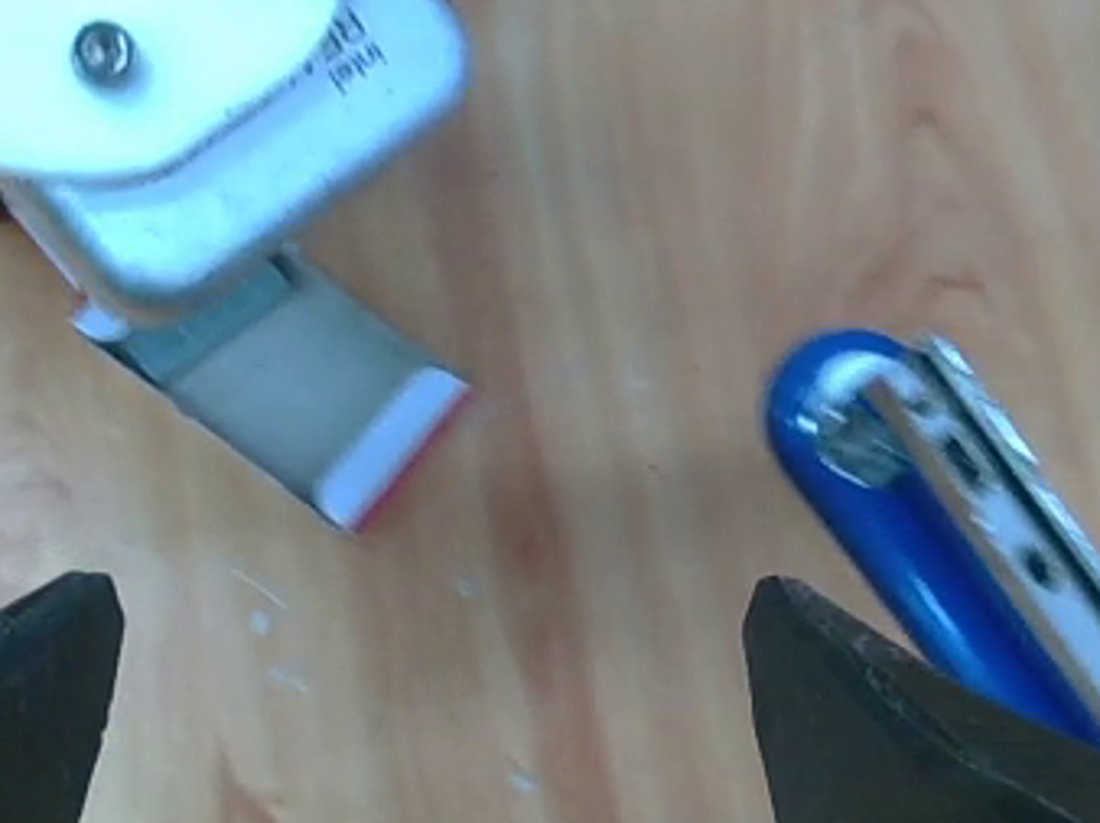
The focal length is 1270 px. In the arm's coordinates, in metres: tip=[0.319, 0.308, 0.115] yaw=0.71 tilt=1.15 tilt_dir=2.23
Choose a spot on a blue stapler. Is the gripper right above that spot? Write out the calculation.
Blue stapler: pixel (929, 486)
Where the gripper would land: (390, 687)
Error right in the image ≈ 0.104 m
Error up in the image ≈ 0.038 m
Image right, in the arm's axes = (cos(yaw), sin(yaw)) = (cos(0.71), sin(0.71)) = (0.758, 0.652)
Image up, in the arm's axes = (-sin(yaw), cos(yaw)) = (-0.652, 0.758)
Move = error right × image right + error up × image up = 0.104 × (0.758, 0.652) + 0.038 × (-0.652, 0.758) = (0.054, 0.097) m
New position = tip + move = (0.319, 0.308) + (0.054, 0.097) = (0.373, 0.405) m
Length of the move = √(0.054² + 0.097²) = 0.111 m
Lined up (within 0.02 m)? 0.111 ≥ 0.02, so no
